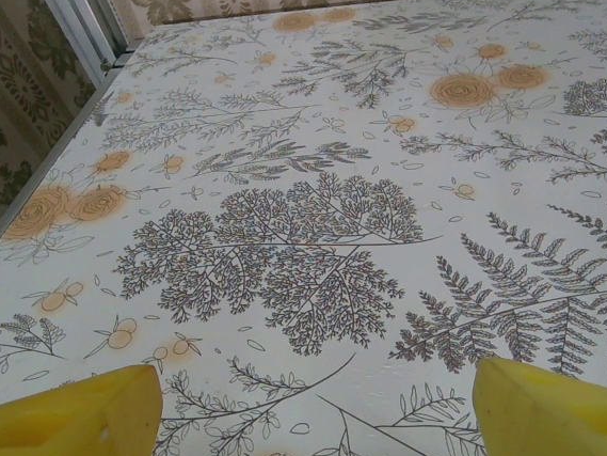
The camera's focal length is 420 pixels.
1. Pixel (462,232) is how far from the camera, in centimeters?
19.8
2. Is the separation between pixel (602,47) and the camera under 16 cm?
No.
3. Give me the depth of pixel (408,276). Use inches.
7.4
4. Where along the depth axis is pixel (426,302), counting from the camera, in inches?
7.0
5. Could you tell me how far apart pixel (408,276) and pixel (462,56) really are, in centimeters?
19.9
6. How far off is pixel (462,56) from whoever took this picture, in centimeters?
30.1
